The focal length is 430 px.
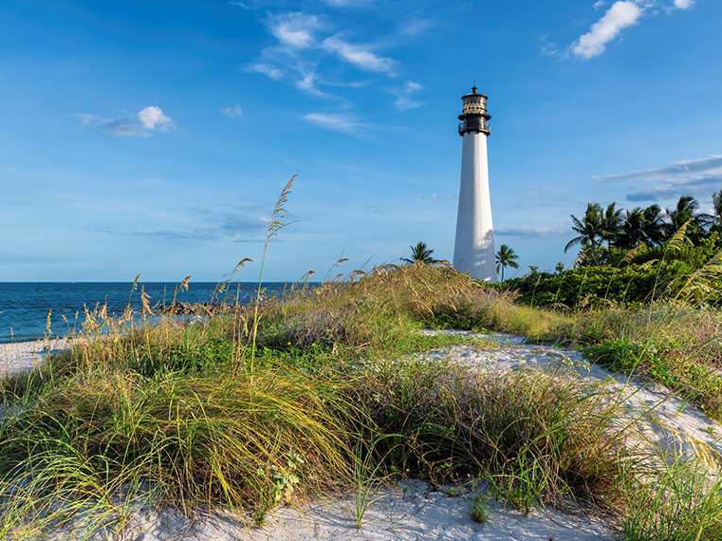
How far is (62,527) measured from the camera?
7.64 ft

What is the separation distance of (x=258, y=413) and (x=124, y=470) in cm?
80

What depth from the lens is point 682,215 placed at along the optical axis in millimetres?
32072

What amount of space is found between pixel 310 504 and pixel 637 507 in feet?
6.08

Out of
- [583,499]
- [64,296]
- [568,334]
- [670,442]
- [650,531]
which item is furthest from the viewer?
[64,296]

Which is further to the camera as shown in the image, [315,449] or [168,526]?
[315,449]

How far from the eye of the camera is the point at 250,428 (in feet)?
8.70

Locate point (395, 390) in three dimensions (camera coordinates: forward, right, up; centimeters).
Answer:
(341, 27, -95)

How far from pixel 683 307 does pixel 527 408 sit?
4.82 m

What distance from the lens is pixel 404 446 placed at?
317 centimetres

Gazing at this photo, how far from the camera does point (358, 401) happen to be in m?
3.35

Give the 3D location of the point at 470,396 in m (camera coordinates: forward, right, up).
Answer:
(3.19, 0.81, -0.93)

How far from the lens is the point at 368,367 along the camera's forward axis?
12.3 feet

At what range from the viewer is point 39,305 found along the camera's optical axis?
30.1m

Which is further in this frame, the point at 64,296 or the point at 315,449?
the point at 64,296

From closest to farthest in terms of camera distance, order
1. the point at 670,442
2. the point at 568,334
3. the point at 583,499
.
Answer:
the point at 583,499
the point at 670,442
the point at 568,334

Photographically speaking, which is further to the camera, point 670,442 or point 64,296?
point 64,296

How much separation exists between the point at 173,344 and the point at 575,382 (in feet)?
14.7

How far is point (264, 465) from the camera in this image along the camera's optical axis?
2.63 m

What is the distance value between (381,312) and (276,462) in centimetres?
373

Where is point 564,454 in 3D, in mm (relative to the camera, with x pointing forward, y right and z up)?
(2763, 1301, -1177)

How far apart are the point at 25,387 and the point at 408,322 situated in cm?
488

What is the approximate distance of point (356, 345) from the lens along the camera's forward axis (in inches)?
208
